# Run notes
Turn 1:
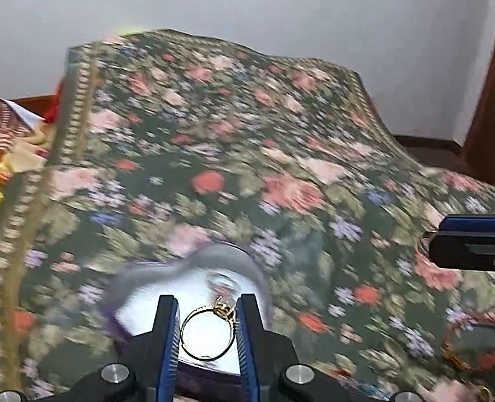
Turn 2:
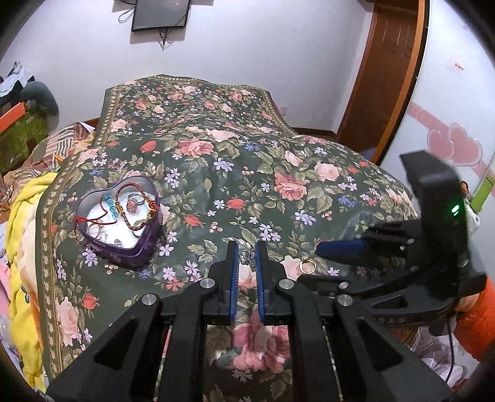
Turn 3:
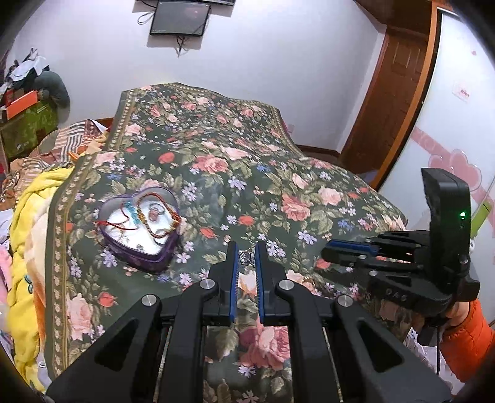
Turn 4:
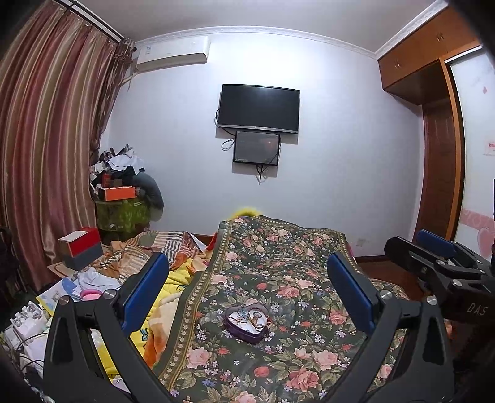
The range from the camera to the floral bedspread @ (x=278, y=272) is 585 mm.
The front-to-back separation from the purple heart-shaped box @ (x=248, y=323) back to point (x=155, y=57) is 1081 mm.
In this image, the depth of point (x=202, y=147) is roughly 1719 mm.
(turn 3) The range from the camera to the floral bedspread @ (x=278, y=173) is 346 mm.
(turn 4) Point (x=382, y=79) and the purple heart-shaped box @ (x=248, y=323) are 2566 mm apart.
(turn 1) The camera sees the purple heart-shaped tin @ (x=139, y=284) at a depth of 214 mm.
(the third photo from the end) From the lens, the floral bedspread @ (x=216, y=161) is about 266 mm away.
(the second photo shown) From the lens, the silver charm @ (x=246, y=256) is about 191 mm away.
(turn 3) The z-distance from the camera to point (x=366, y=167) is 1791 mm.
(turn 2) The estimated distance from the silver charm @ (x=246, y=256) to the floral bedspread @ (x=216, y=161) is 144 mm.
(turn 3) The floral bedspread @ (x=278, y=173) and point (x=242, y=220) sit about 126 mm from each other.
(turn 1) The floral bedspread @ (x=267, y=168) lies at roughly 356 mm from the camera.
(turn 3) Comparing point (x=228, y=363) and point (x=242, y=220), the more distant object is point (x=242, y=220).
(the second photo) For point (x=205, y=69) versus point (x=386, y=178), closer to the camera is point (x=386, y=178).
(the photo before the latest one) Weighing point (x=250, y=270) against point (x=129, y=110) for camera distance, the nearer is point (x=250, y=270).
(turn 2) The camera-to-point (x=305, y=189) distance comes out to 276 mm.
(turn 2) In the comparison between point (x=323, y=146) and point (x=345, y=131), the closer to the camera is point (x=323, y=146).
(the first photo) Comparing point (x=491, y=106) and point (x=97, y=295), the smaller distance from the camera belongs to point (x=97, y=295).
